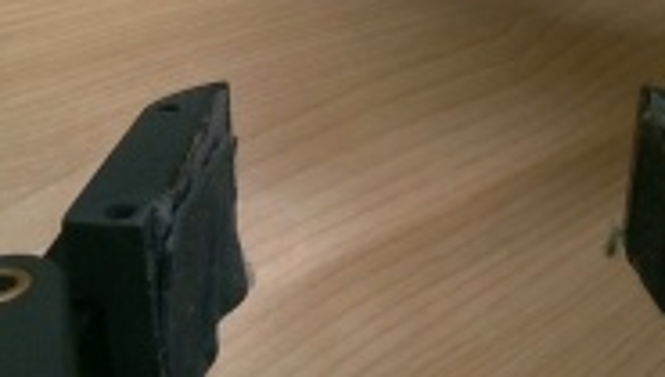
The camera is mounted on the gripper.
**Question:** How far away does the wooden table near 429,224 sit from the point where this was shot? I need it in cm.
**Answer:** 22.8

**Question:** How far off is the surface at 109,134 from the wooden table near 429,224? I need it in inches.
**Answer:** 3.7

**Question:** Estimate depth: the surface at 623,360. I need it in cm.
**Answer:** 22.7

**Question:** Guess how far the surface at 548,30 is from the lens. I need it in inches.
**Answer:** 11.1

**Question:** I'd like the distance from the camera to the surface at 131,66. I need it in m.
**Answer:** 0.222

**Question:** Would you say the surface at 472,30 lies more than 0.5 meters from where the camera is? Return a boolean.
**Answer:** False

